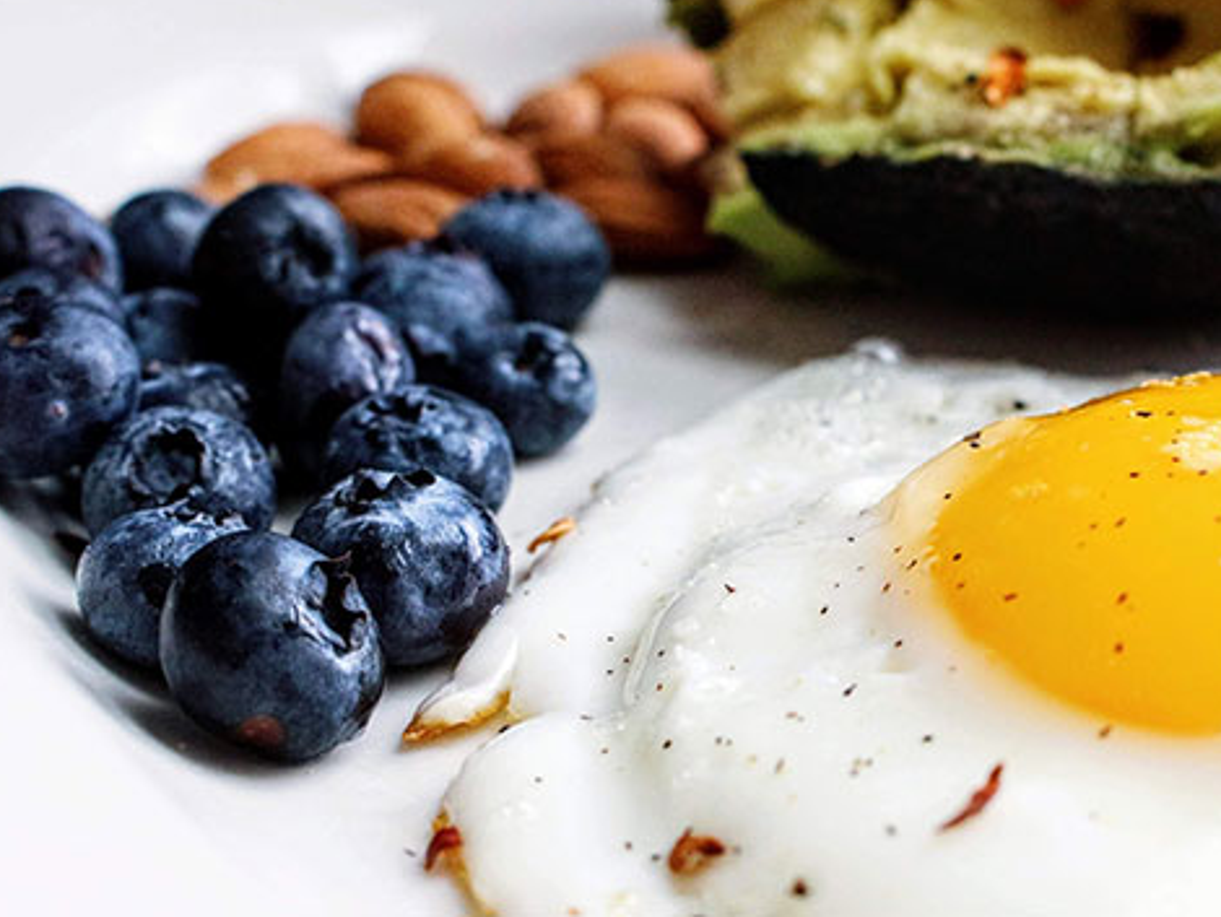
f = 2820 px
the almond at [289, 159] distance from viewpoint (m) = 0.24
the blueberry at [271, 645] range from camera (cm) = 17
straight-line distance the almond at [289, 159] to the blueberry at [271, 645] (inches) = 3
